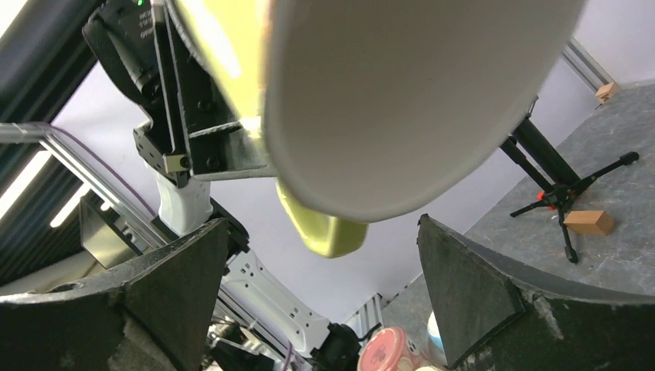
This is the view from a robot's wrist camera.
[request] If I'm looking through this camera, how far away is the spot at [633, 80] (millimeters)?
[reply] 689 mm from the camera.
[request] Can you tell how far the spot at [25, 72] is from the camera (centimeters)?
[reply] The depth is 160.7 cm.
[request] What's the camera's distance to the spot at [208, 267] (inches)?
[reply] It's about 4.8 in away.
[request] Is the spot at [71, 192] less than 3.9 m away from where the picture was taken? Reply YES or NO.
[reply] YES
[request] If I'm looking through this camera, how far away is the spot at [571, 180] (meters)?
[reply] About 0.549 m.
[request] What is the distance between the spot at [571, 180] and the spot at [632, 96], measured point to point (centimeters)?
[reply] ~26.3 cm
